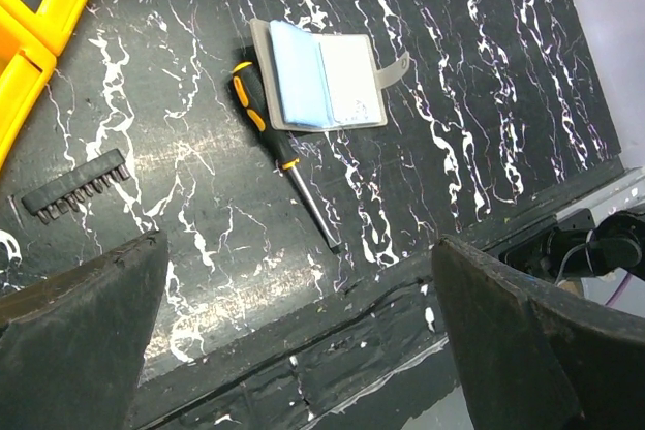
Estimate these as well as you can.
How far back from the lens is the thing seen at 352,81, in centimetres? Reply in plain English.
The thing seen at 352,81 appears at a camera distance of 46.7 centimeters.
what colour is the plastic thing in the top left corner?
it's yellow.
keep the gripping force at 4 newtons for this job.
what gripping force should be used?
the gripping force should be 4 newtons.
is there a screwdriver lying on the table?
yes, there's a screwdriver on the table.
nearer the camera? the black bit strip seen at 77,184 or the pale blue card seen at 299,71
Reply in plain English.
Of the black bit strip seen at 77,184 and the pale blue card seen at 299,71, the lower depth value goes to the black bit strip.
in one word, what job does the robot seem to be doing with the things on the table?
tidying
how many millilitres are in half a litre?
500 millilitres
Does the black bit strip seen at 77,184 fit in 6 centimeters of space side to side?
Yes
